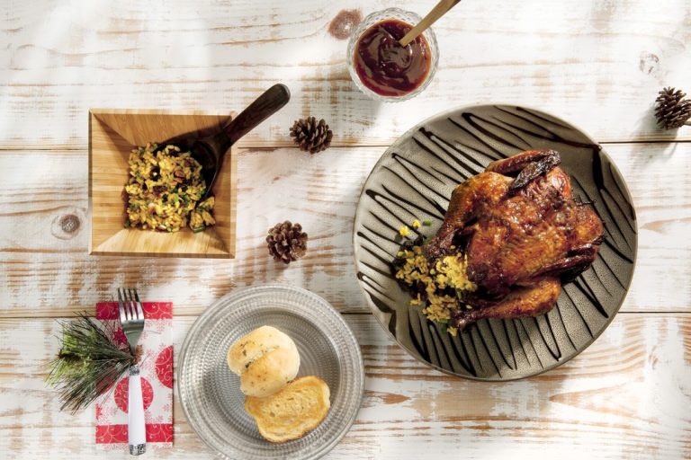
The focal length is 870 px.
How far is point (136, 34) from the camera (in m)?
1.056
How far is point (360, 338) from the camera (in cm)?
105.3
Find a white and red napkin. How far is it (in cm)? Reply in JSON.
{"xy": [150, 381], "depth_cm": 105.3}
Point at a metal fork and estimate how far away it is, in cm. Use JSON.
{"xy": [134, 382], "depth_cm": 102.9}
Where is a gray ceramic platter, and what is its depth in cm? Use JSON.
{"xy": [428, 197], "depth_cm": 101.3}
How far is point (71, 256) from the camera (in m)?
1.061
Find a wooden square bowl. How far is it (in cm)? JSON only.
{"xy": [116, 173], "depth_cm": 97.5}
